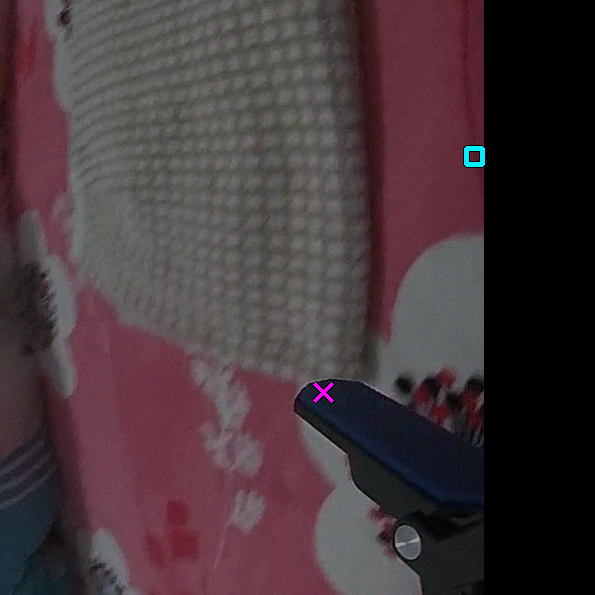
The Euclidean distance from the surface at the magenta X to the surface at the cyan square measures 0.166 meters.
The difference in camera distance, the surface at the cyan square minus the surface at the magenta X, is 0.109 meters.
